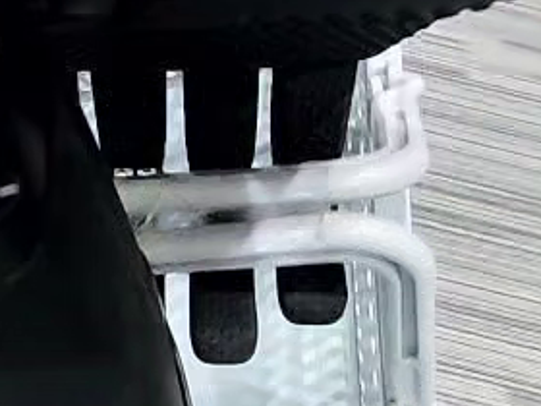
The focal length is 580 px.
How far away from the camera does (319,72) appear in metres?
0.111

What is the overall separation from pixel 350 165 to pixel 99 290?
0.202ft

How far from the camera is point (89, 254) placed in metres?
0.059

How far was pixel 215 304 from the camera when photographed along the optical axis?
0.137m

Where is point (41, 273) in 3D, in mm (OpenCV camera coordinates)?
(-22, 7, 54)

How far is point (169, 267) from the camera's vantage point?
108 millimetres

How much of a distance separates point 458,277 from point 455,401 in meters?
0.161

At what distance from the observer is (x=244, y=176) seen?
0.109 metres

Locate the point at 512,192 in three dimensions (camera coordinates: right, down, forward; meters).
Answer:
(0.327, -0.012, 0.876)

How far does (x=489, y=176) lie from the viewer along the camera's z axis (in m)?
0.884

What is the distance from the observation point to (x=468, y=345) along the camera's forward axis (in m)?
0.731

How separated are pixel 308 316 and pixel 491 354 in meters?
0.647

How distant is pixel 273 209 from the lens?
10.9 cm

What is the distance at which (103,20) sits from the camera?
2.18 inches

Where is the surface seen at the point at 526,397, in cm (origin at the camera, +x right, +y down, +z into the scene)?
(28.8, 22.4, 71.1)
